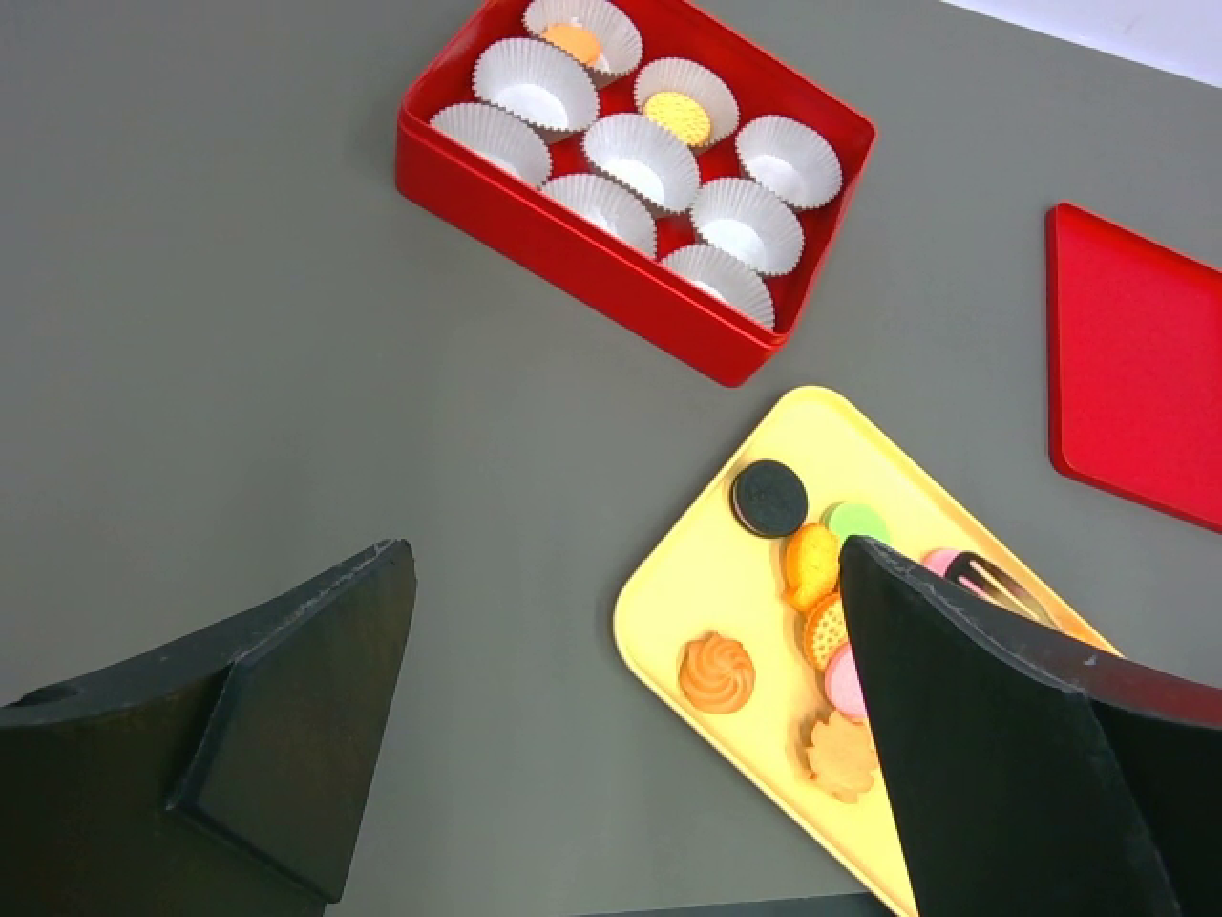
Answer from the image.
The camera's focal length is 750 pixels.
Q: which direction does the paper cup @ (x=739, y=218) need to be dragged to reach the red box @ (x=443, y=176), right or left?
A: left
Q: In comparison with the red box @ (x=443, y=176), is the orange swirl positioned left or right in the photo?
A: right
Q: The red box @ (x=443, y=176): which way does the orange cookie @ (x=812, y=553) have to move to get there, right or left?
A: left
